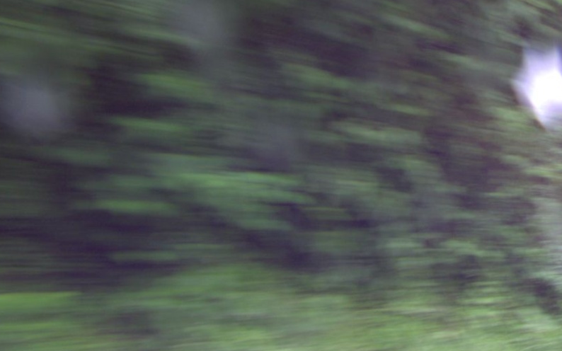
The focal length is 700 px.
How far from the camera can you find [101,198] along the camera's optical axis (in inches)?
144

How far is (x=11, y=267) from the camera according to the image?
12.4 ft

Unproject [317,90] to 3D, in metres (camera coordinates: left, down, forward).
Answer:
(-0.24, -0.50, 4.47)

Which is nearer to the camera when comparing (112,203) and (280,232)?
(112,203)

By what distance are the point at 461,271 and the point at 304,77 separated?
2244 millimetres

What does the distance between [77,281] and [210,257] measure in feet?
2.89

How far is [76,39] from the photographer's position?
3437mm

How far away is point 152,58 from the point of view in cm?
410

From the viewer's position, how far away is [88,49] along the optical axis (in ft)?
13.0

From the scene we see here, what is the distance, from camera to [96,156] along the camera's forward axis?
360 cm

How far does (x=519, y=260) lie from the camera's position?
5743 mm

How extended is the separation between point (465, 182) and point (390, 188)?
2.69ft

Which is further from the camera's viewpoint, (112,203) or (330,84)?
(330,84)

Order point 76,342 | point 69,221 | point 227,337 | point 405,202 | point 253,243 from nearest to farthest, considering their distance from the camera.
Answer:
point 76,342
point 227,337
point 69,221
point 253,243
point 405,202

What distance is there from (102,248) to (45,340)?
0.75 metres

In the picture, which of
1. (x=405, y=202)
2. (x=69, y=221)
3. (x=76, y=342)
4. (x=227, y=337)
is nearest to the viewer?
(x=76, y=342)

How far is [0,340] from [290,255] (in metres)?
1.96

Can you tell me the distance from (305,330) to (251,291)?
0.41 meters

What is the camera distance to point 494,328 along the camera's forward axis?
5.13 m

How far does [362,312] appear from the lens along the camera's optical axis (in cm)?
467

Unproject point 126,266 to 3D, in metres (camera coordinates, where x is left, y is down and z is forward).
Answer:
(0.84, 0.49, 3.96)

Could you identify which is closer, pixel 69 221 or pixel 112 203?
pixel 112 203

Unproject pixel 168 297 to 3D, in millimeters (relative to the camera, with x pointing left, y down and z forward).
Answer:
(575, 616, 3714)
